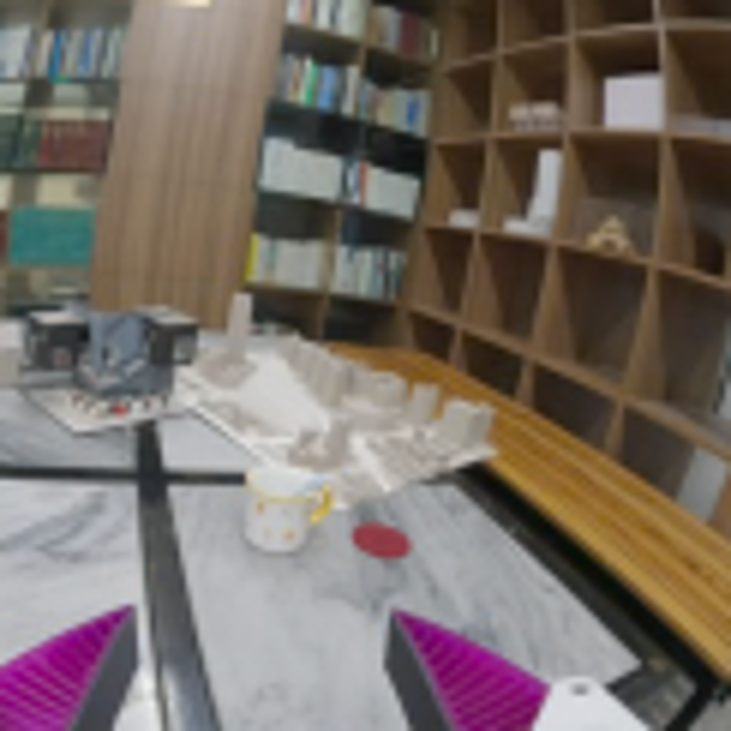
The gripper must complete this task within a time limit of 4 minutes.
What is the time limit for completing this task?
4 minutes

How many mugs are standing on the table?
There is one mug on the table.

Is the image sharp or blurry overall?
The image is blurry overall, with fine details lost.

Please report the distance between the lens and the wooden bench at (626, 530). No need to be exact.
Approx. 113 cm

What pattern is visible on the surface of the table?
Grey marble-like veining

